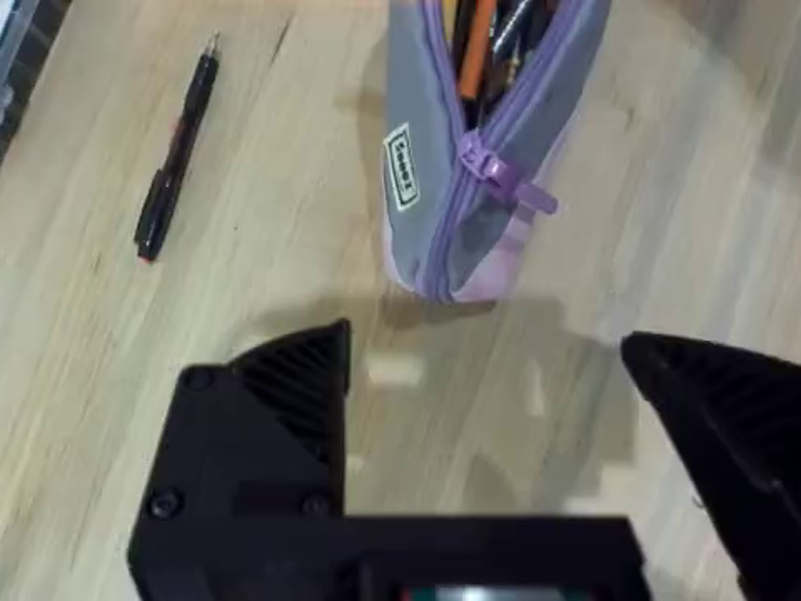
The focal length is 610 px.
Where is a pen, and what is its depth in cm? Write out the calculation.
Position in the image: (161, 202)
Edges: (142, 257), (217, 34)
Size in the image = sqrt((217 - 142)**2 + (257 - 34)**2) = 235 px
Actual size ~ 14.6 cm
Distance from the camera = focal length * actual size / size in the image = 610 * 14.6 / 235 = 37.9 cm
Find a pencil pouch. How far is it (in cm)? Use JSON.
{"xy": [468, 197], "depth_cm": 27.2}
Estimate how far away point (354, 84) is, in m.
0.365
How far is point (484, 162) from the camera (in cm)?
26.2
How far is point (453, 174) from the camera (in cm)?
27.1
